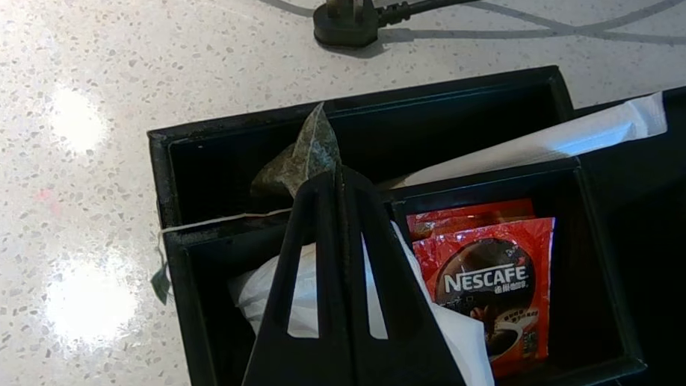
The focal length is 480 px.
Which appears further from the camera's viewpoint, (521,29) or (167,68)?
(521,29)

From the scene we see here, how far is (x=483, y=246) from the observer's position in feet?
0.690

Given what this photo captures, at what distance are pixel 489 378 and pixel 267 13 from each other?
0.266 metres

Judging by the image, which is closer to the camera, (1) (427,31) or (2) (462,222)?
(2) (462,222)

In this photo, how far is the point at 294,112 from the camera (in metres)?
0.180

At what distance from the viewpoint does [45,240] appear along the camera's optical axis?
227 mm

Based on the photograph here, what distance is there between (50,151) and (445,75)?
0.811 ft

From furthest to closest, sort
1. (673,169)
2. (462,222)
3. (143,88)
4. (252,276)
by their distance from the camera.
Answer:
(673,169) > (143,88) > (462,222) > (252,276)

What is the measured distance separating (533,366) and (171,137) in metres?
0.190

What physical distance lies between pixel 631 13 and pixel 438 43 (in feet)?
0.517

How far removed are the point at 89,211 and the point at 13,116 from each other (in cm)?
7.5

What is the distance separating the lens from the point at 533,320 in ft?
0.732

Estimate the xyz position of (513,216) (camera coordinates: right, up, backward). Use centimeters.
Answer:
(7.4, -1.1, -21.8)

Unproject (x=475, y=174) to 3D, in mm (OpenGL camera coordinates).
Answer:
(51, 7, -194)

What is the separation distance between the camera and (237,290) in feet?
0.624

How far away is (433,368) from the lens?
0.075m

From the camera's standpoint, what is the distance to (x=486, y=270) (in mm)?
212

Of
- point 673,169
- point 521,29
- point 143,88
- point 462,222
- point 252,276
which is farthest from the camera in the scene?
point 521,29

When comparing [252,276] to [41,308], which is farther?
[41,308]

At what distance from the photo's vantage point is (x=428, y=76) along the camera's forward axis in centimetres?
32.5

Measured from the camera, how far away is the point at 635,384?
0.242 m

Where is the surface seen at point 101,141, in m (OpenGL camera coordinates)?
(-0.137, 0.029, -0.261)
